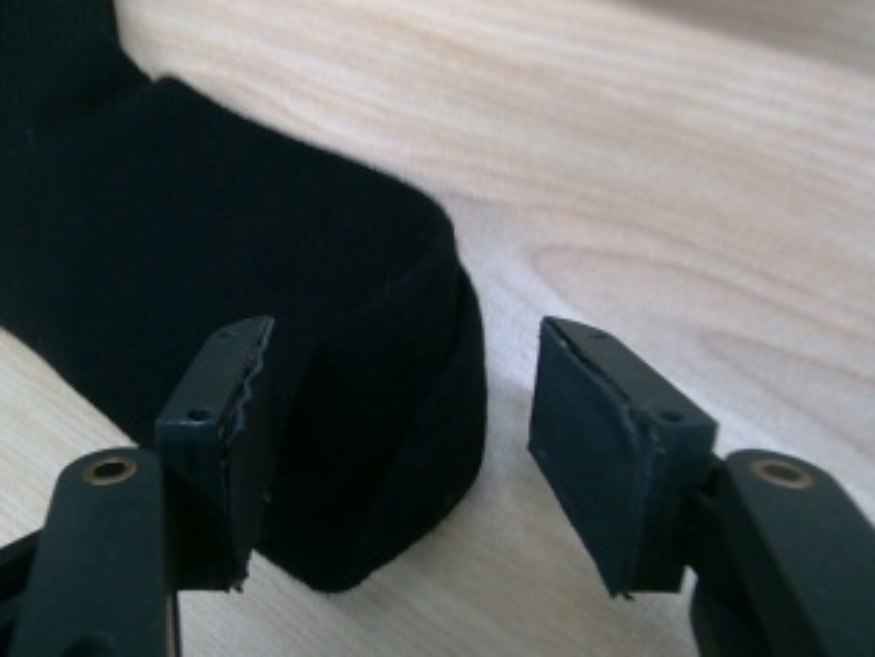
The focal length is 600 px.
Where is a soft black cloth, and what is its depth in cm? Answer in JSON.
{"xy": [112, 214], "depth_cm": 16.4}
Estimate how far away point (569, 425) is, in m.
0.087
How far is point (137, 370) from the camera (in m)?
0.143
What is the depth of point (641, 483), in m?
0.071
